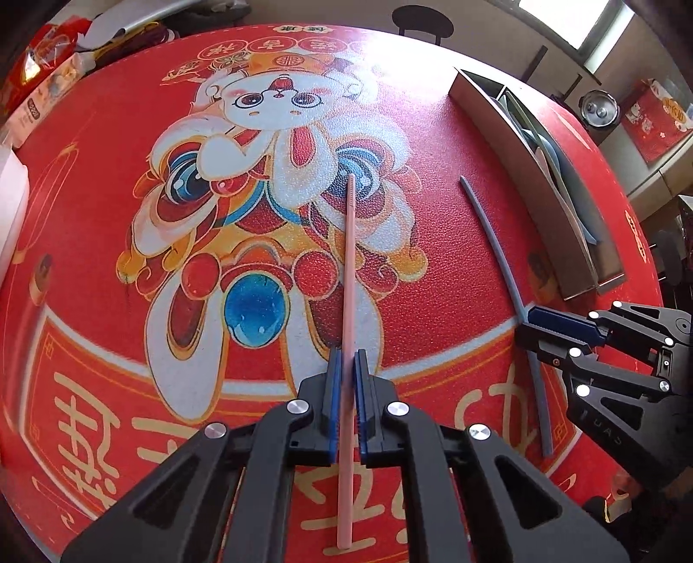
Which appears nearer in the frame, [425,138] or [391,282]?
[391,282]

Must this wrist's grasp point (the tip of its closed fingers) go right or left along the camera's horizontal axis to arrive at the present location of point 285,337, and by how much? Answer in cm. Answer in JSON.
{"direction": "left", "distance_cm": 2.9}

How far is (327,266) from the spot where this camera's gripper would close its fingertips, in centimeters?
5.1

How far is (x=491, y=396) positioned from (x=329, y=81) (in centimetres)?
31.1

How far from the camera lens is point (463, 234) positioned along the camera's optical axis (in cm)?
17.1

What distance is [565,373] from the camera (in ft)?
0.33

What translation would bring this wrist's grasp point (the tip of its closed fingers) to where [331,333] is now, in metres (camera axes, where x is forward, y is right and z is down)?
(0.005, -0.006, -0.011)

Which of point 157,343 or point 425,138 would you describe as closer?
point 157,343

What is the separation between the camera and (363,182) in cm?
17.1

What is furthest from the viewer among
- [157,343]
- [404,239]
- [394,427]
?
[404,239]

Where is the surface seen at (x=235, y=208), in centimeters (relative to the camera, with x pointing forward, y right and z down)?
(15.1, -6.7, -5.0)

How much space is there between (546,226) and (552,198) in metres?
0.03

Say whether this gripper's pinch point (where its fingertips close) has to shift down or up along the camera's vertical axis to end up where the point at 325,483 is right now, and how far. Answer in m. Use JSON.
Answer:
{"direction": "down", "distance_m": 0.065}

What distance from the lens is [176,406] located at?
10.9cm

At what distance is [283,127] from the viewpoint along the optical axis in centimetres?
18.1

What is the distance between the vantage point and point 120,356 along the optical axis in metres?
0.11

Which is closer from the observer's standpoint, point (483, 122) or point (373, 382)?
point (373, 382)

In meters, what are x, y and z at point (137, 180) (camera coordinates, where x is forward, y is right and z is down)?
(0.148, -0.160, -0.083)

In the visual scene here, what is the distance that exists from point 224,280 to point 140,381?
0.08 m

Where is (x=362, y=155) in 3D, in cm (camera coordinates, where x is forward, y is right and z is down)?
(18.1, 1.4, -9.8)

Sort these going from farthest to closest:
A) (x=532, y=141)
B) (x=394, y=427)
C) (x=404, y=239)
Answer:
(x=532, y=141) > (x=404, y=239) > (x=394, y=427)

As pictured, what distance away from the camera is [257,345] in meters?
0.13

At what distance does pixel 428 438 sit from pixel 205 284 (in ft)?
0.42

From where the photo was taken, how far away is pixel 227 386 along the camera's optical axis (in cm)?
11.8

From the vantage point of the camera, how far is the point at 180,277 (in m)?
0.13

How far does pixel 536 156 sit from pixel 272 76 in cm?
28.9

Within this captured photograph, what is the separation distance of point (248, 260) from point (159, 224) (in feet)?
0.23
